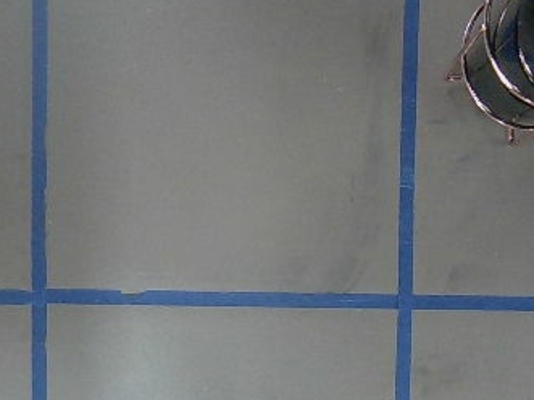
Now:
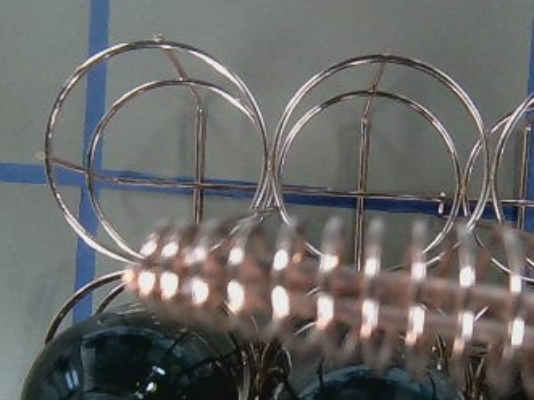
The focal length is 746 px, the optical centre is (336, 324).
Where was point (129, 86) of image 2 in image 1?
out of view
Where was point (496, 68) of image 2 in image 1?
out of view
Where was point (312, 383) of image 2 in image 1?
out of view
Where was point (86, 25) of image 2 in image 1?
out of view
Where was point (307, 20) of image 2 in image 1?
out of view
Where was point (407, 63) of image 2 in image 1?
out of view
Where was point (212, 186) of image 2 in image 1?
out of view
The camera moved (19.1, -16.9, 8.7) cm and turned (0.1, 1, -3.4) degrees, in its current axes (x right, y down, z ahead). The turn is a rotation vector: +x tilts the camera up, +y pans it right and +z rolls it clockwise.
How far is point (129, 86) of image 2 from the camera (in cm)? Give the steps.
Same point in image 1: out of view, so can't triangulate
Depth by eye ~ 39.4 cm
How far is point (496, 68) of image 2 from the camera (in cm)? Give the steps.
Same point in image 1: out of view, so can't triangulate
Depth by eye ~ 39.9 cm
